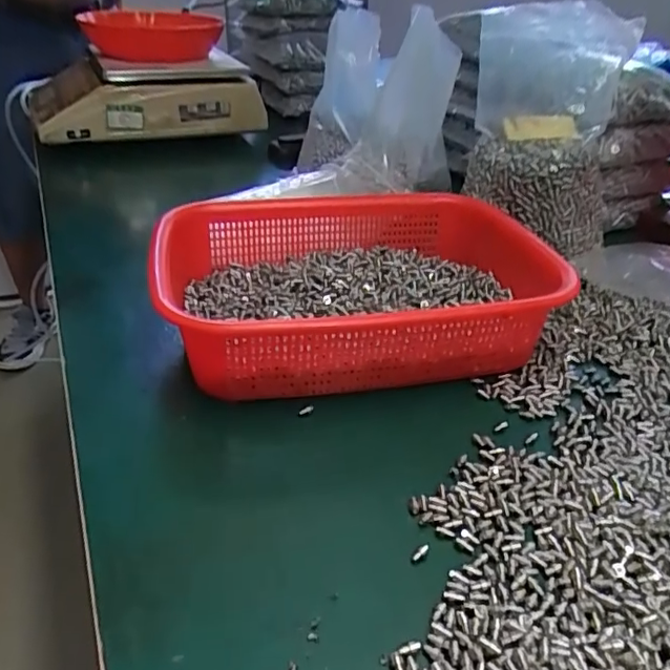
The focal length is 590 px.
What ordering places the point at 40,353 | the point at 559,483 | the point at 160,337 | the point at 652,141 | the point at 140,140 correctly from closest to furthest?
the point at 559,483
the point at 160,337
the point at 652,141
the point at 140,140
the point at 40,353

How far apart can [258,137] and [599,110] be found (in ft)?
2.112

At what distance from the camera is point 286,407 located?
0.391m

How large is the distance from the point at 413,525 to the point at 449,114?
0.567m

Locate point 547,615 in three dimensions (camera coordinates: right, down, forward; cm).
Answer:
(9.6, 12.7, 26.5)

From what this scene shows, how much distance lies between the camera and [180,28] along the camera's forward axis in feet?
2.951

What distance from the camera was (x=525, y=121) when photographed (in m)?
0.555

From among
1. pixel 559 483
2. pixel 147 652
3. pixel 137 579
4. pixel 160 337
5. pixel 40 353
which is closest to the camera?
pixel 147 652

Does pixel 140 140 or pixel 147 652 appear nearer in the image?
pixel 147 652

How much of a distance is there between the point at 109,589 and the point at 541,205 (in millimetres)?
449

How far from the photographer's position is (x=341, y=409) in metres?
0.393

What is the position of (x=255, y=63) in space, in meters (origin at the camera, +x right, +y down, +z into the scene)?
(-0.187, -0.641, 1.385)

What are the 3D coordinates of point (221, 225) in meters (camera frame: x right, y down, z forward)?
(-0.097, -0.094, 0.502)

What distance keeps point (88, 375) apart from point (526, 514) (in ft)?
0.993

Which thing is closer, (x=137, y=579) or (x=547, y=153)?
(x=137, y=579)

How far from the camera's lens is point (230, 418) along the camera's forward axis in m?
0.385

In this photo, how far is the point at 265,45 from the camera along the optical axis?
127.4cm

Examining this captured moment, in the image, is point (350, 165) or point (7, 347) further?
point (7, 347)

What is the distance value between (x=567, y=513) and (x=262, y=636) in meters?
0.169

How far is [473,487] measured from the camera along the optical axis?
1.078ft

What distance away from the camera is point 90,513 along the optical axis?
12.25 inches

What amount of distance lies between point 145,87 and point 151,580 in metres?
0.790

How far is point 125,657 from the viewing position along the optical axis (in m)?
0.246
